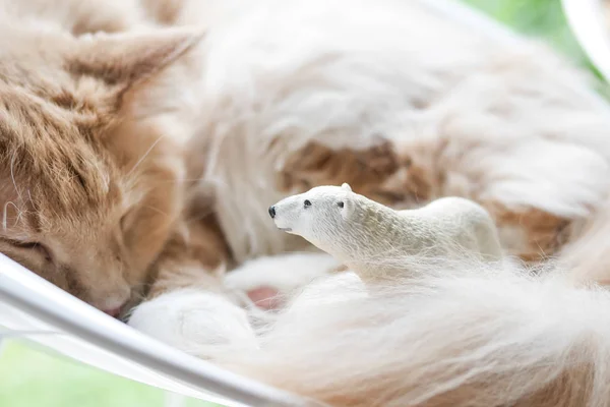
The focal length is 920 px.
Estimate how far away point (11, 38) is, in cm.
38.4
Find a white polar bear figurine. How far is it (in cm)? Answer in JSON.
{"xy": [387, 230], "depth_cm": 31.3}
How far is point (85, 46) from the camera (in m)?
0.40
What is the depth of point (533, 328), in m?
0.31
